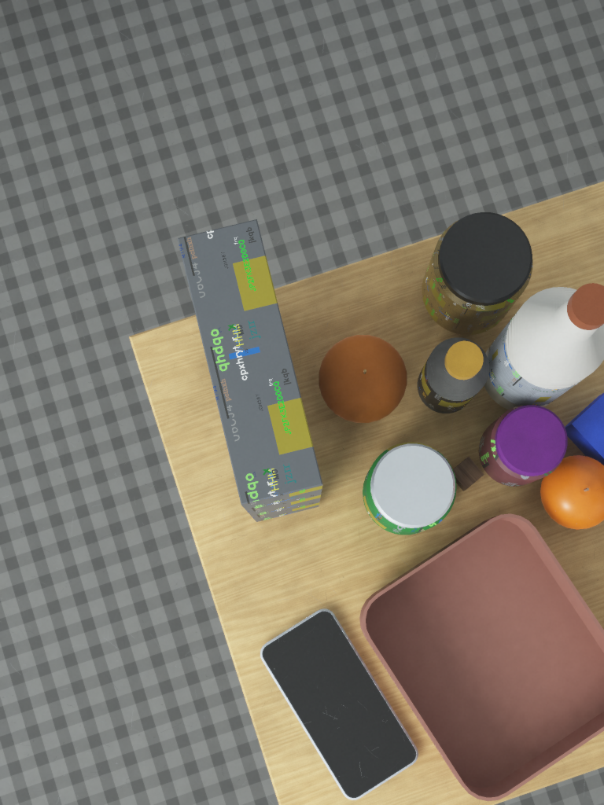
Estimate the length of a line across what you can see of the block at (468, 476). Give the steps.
Real size ≈ 2.1 cm
Edges: (458, 465), (474, 483)
Size in pixels = √((474 - 458)² + (483 - 465)²) = 24 px
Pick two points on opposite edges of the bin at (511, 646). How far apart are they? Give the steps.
Real size ≈ 18.0 cm
Edges: (414, 711), (583, 600)
Size in pixels = √((583 - 414)² + (711 - 600)²) = 202 px
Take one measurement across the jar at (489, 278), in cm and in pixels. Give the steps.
Real size ≈ 8.1 cm
Edges: (432, 255), (522, 292)
Size in pixels = √((522 - 432)² + (292 - 255)²) = 97 px
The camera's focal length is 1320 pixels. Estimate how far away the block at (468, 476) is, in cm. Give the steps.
Distance = focal length · real size / size in pixels = 1320 · 2.1 / 24 = 115.5 cm
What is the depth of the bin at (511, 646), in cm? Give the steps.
Distance = focal length · real size / size in pixels = 1320 · 18.0 / 202 = 117.6 cm
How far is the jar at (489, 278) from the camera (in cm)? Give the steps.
Distance = focal length · real size / size in pixels = 1320 · 8.1 / 97 = 110.2 cm
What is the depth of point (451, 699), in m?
1.17
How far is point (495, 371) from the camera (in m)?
1.13
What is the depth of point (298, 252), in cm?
214.9
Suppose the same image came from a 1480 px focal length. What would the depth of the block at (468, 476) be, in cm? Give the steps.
Distance = focal length · real size / size in pixels = 1480 · 2.1 / 24 = 129.5 cm
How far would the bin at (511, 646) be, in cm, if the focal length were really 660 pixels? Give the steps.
Distance = focal length · real size / size in pixels = 660 · 18.0 / 202 = 58.8 cm
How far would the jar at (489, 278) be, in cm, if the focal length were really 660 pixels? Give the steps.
Distance = focal length · real size / size in pixels = 660 · 8.1 / 97 = 55.1 cm
